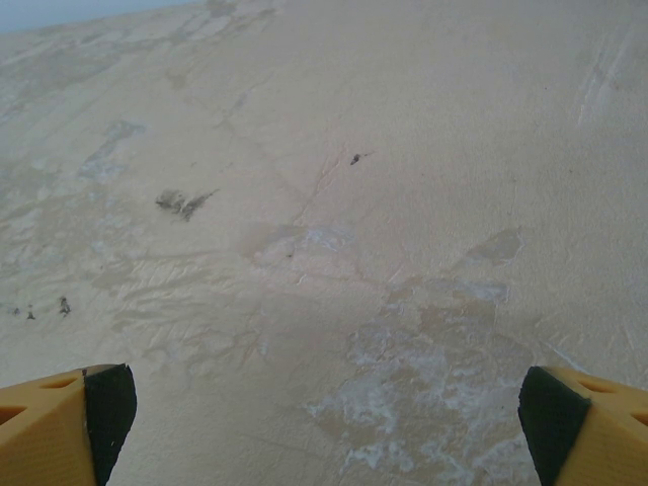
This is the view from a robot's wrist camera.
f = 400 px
(1) The spot at x=527, y=142 or the spot at x=355, y=437, which one's closer?
Solution: the spot at x=355, y=437
(2) The spot at x=619, y=214 or the spot at x=332, y=116, which one's closer?
Solution: the spot at x=619, y=214
(3) The spot at x=488, y=172 or the spot at x=316, y=450, which one's closer?
Solution: the spot at x=316, y=450
(4) Say how far the spot at x=316, y=450 is from the spot at x=527, y=142. No need to be exact.
Solution: 18 centimetres
(5) how far away is the spot at x=91, y=385 from the camera in this shot
No need to be exact.
Solution: 8 centimetres
(6) Based on this photo, what's the distance between the spot at x=332, y=116 and the spot at x=91, y=385? No need to be exact.
Solution: 20 centimetres
(7) Roughly how far is the spot at x=619, y=214 from the spot at x=488, y=172 in the actual scene? No need to be exact.
Solution: 6 centimetres
